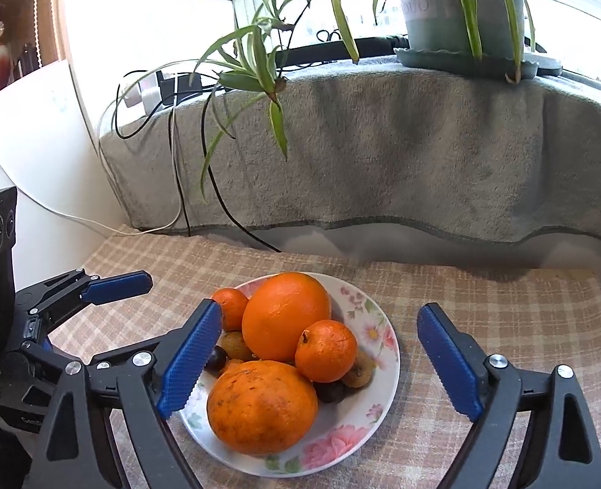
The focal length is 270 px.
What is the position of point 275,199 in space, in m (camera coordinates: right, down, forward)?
(-0.029, -0.052, 0.310)

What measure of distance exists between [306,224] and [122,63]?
0.536m

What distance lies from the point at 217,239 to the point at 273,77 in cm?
29.8

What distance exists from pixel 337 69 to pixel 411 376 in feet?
0.886

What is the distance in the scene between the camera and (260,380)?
0.463ft

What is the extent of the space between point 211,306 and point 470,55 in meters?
0.232

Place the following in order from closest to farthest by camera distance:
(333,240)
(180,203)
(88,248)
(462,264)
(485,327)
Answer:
(485,327) → (462,264) → (333,240) → (180,203) → (88,248)

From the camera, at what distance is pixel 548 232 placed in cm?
19.4

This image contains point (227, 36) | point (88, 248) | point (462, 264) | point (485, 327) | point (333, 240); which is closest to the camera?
point (227, 36)

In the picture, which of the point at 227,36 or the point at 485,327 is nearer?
the point at 227,36

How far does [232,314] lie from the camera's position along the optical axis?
21.3 cm

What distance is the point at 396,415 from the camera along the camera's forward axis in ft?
0.529

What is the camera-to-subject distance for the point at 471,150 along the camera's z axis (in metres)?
0.178

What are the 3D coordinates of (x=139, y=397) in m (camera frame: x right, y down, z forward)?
(-0.044, 0.041, 0.054)

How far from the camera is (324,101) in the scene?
0.708 feet

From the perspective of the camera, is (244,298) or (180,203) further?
(180,203)

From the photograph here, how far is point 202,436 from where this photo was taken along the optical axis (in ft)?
0.482

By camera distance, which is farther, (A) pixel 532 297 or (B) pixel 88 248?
(B) pixel 88 248

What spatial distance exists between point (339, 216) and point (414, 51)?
0.613ft

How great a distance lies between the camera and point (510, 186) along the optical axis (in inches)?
6.47

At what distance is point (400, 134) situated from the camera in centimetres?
20.9

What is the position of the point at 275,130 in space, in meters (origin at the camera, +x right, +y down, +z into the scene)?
(-0.020, -0.088, 0.196)

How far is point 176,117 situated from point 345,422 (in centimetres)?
35.9
